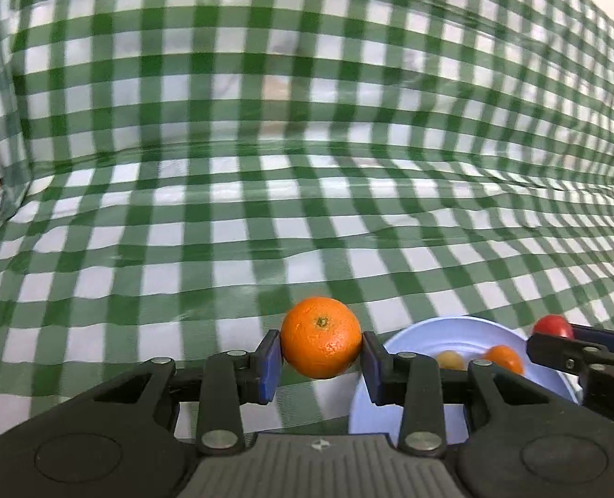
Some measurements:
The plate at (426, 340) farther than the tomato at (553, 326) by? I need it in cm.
9.1 cm
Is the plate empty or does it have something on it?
The plate has some small round items on it.
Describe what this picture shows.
A black gripper has an orange fruit between its fingers, above a green and white checked cloth, with a pale plate of small round items nearby.
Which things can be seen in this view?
An orange fruit, a pale plate with small round items, a checked cloth and black gripper parts are in view.
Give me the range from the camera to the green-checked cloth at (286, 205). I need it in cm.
36.5 cm
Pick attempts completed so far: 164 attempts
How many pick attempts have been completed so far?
164 attempts
